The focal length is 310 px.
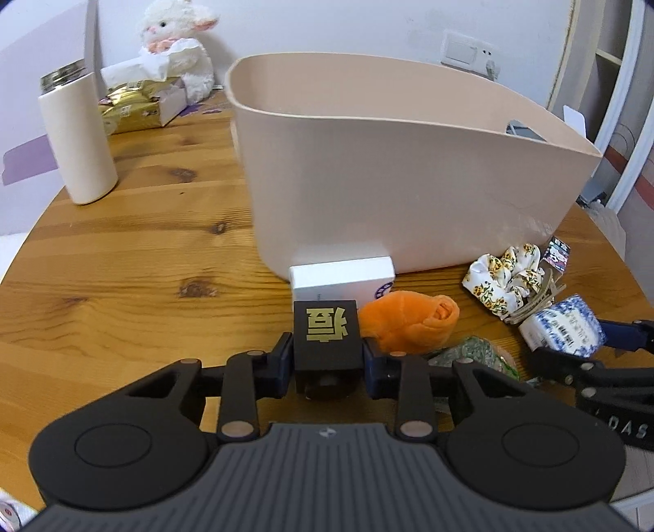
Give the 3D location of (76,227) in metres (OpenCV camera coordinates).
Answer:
(-0.253, -0.039, 0.226)

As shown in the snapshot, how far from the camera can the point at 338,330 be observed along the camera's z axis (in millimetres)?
134

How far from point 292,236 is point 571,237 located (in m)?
0.334

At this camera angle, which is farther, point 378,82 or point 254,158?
point 378,82

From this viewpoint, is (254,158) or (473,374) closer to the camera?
(473,374)

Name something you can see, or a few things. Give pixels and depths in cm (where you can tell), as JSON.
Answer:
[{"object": "gold-wrapped packet", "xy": [131, 109], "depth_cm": 35.5}, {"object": "white box", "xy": [343, 278], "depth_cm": 17.0}, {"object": "large beige bin", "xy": [409, 164], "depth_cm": 12.9}, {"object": "gold character", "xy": [327, 334], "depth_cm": 13.3}, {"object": "white plush lamb", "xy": [176, 45], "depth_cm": 37.1}, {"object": "steel cap", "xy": [63, 76]}]

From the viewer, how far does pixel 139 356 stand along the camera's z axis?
0.154 meters

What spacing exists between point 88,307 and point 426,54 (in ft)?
2.474

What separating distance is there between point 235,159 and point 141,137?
200mm

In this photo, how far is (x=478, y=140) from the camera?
0.123m

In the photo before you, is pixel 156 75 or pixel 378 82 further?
pixel 156 75

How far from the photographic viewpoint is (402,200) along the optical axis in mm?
147

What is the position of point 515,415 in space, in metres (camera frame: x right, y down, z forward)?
(0.045, 0.036, 0.057)

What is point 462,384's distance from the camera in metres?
0.079

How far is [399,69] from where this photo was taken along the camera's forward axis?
0.270m

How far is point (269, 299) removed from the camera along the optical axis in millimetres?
193

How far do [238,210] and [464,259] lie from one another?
18.8 centimetres

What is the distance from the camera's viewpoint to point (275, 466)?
1.90 inches
